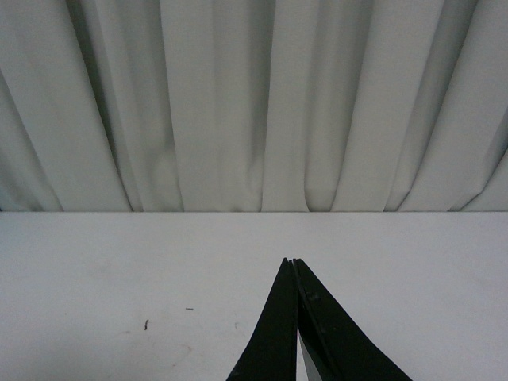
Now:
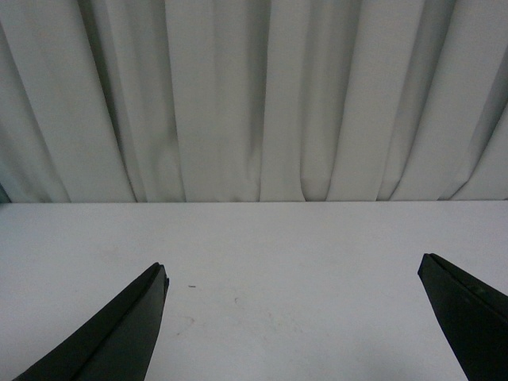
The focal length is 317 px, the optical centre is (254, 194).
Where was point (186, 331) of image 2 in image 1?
[182, 361]
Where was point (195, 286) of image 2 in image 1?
[192, 309]
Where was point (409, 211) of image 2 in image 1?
[419, 223]
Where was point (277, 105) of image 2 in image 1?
[281, 113]
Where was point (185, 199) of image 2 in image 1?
[183, 209]
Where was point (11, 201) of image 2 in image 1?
[1, 210]
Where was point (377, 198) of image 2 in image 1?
[384, 209]
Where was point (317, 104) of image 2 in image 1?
[323, 111]
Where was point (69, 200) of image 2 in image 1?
[61, 209]
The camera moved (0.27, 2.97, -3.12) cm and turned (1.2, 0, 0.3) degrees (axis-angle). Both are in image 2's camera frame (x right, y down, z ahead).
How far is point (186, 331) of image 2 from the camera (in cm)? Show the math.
Same point in image 1: (182, 361)
Lens distortion: small
Without the rotation = (182, 361) rotated by (-1.2, 0, -0.3) degrees = (182, 370)
Disparity in y = 370 - 331 = 39 px
Pixels from centre = 370 - 194 = 176 px
Depth = (focal length * move down - pixels from centre * move ahead) / disparity = (317 * 2.97 - 176 * (-3.12)) / 39 = (941.49 - (-549.12)) / 39 = 1490.61 / 39 = 38.2 cm
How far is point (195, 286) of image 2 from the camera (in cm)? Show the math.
Same point in image 1: (192, 309)
Lens distortion: small
Without the rotation = (192, 309) rotated by (-1.2, 0, -0.3) degrees = (192, 317)
Disparity in y = 317 - 286 = 31 px
Pixels from centre = 317 - 194 = 123 px
Depth = (focal length * move down - pixels from centre * move ahead) / disparity = (317 * 2.97 - 123 * (-3.12)) / 31 = (941.49 - (-383.76)) / 31 = 1325.25 / 31 = 42.8 cm
